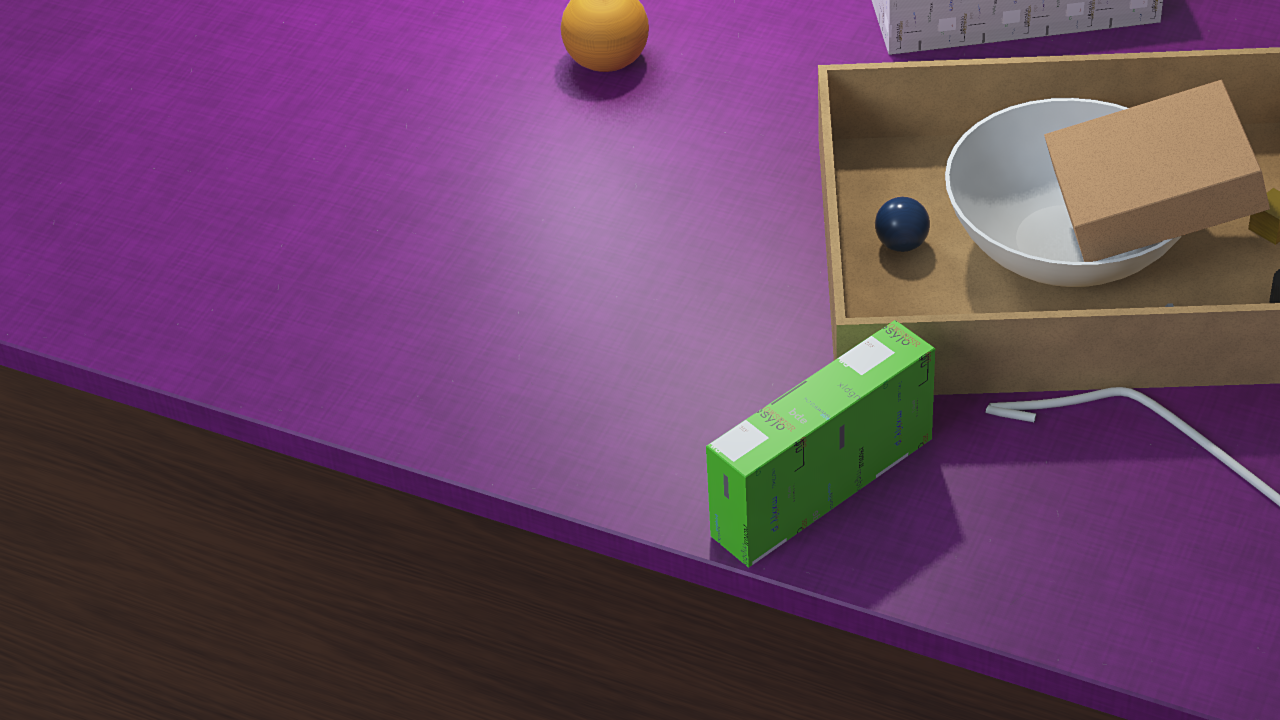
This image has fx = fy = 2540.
What is the distance between the box at [1156, 171] and point [601, 55], measured point to point? -> 0.50 meters.
How far into the scene is the box at [1156, 171], counting from the camera? -> 1.87 meters.
Estimate the distance from the camera to the ball at [902, 224]. -> 1.95 meters.
